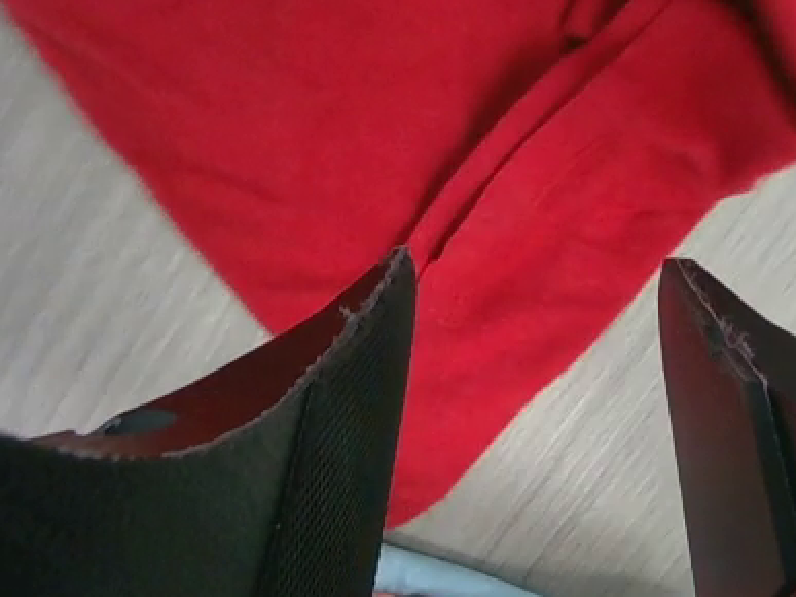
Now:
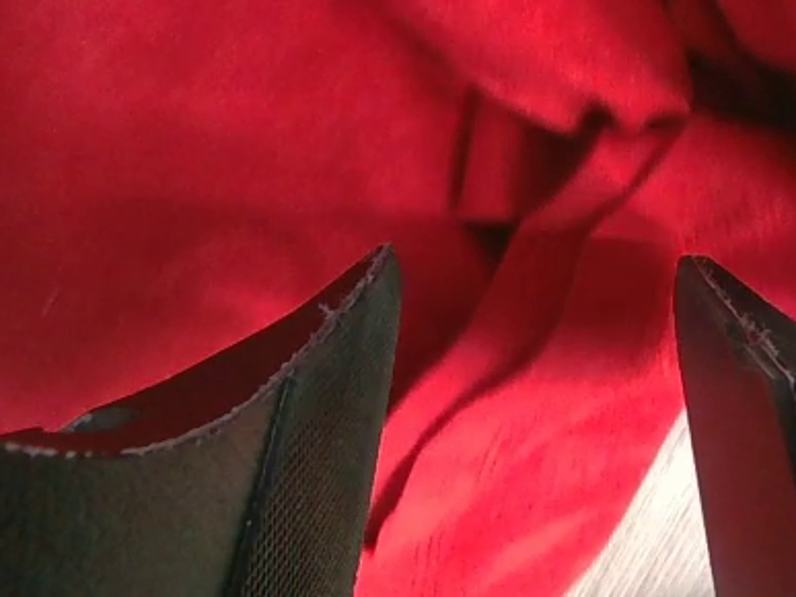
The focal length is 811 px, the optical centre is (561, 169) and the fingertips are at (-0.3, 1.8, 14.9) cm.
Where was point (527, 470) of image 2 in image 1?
[542, 261]
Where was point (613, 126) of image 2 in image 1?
out of view
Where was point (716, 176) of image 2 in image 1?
[703, 18]
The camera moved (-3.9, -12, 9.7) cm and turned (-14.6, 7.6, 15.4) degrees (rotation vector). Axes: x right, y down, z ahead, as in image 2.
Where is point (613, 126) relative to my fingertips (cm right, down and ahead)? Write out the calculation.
In image 1: out of view, so can't triangulate
Depth ≈ 14.5 cm
Right of the camera = (x - centre x) · depth / focal length = (613 - 561) · 14.5 / 811 = 0.9 cm
Down from the camera = (y - centre y) · depth / focal length = (126 - 169) · 14.5 / 811 = -0.8 cm
From the fingertips = (right, down, depth) - fingertips = (0.9, -0.8, 14.5) - (-0.3, 1.8, 14.9) = (1.2, -2.6, -0.4) cm
Between the fingers? no
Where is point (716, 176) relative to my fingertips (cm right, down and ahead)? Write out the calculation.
In image 1: (703, 18)
Lens distortion: small
With the camera's turn undone = (703, 18) rotated by (14.6, -7.6, -15.4) degrees = (525, -228)
Parallax in y = -228 - 176 = -404 px
Pixels from centre = -228 - 169 = -397 px
Depth = (focal length · move down - pixels from centre · move ahead) / parallax = (811 · (-12) - (-397) · 9.7) / (-404) = (-9732 - (-3850.9)) / (-404) = -5881.1 / (-404) = 14.6 cm
Right of the camera = (x - centre x) · depth / focal length = (716 - 561) · 14.6 / 811 = 2.8 cm
Down from the camera = (y - centre y) · depth / focal length = (176 - 169) · 14.6 / 811 = 0.1 cm
From the fingertips = (right, down, depth) - fingertips = (2.8, 0.1, 14.6) - (-0.3, 1.8, 14.9) = (3.1, -1.7, -0.3) cm
Between the fingers? maybe
